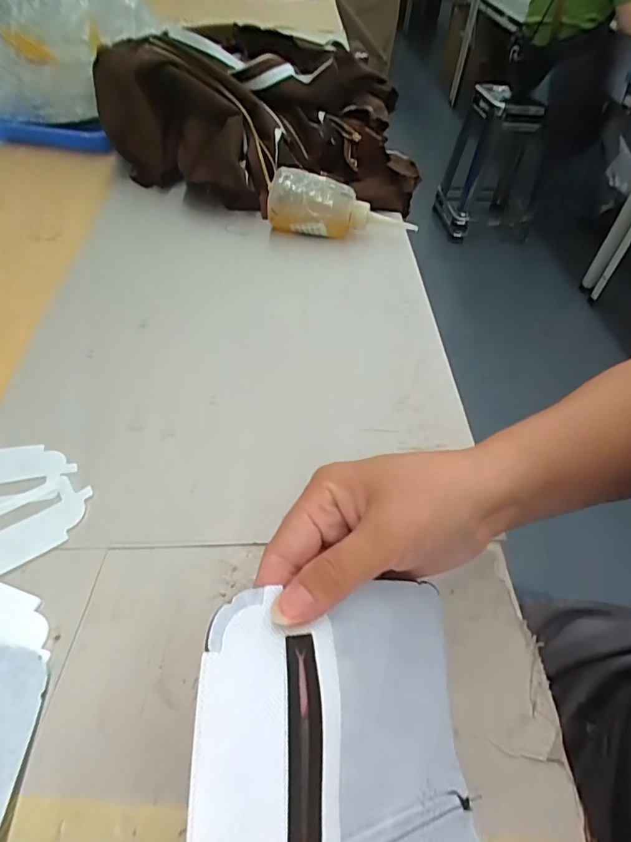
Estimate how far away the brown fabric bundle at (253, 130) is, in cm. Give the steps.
Endpoints: (94, 95), (397, 99)
True span ≈ 40.3 cm
Span in the image = √((397 - 94)² + (99 - 95)²) = 303 px
Focal length ≈ 480 px
Depth = focal length × true span / span in the image = 480 × 40.3 / 303 = 63.8 cm
